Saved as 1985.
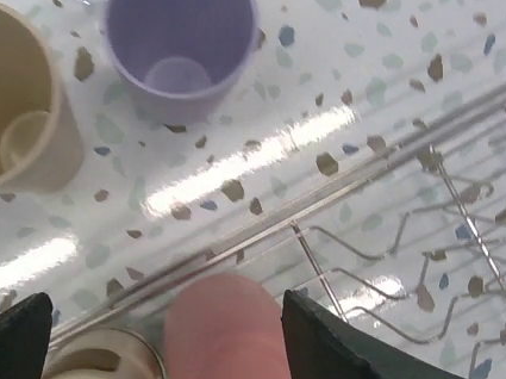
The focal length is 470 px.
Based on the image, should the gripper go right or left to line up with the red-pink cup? right
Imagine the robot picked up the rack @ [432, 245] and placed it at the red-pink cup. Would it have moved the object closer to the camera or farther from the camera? closer
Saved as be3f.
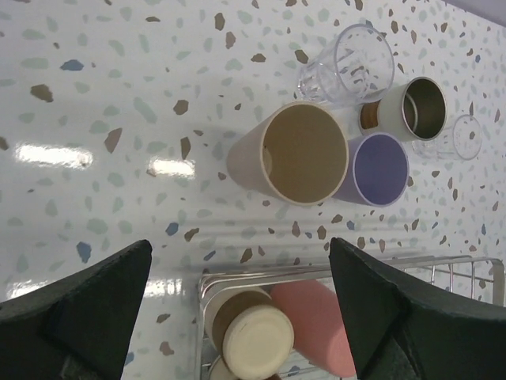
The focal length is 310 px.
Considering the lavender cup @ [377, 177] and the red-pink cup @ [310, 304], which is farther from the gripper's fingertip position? the lavender cup
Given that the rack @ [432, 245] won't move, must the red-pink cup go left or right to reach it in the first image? right
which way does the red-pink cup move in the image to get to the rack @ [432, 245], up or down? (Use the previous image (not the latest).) up
